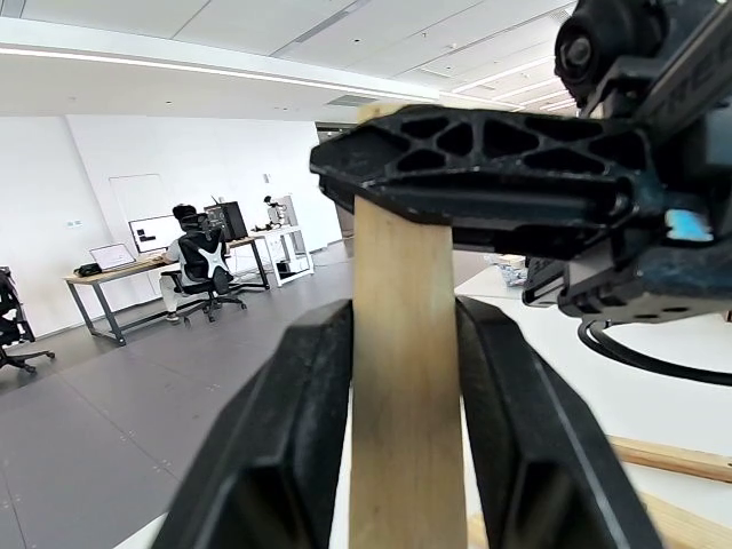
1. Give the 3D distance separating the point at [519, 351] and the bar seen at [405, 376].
Roughly 30 millimetres
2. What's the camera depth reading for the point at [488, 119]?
Roughly 79 millimetres
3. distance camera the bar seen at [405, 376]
Roughly 86 millimetres
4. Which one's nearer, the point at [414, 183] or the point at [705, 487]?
The point at [414, 183]
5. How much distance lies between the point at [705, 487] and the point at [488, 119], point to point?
Roughly 390 millimetres
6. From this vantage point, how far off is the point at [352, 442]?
Roughly 85 millimetres
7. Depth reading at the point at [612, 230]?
Roughly 84 millimetres
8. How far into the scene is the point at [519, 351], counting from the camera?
Roughly 67 millimetres
